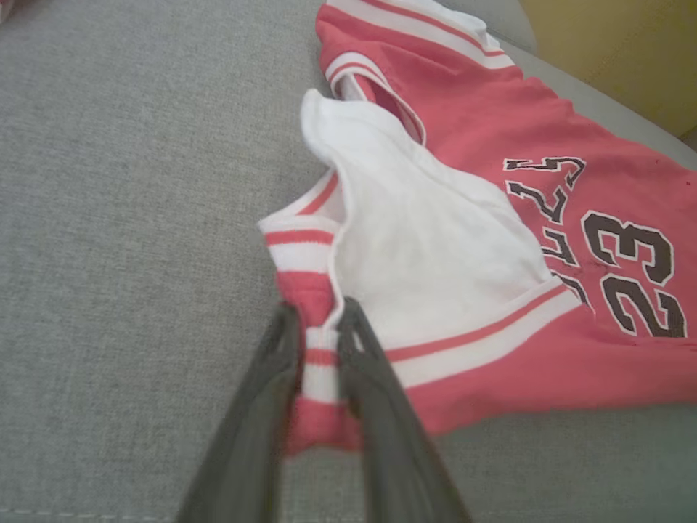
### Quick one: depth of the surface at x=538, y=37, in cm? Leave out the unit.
70.5

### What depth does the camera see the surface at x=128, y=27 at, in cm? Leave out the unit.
17.6

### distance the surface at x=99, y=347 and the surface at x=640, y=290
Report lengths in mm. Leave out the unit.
304

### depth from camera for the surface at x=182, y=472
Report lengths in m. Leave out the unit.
0.113

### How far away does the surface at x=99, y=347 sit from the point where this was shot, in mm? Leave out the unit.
113

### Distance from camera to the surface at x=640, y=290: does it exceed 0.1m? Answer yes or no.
Yes

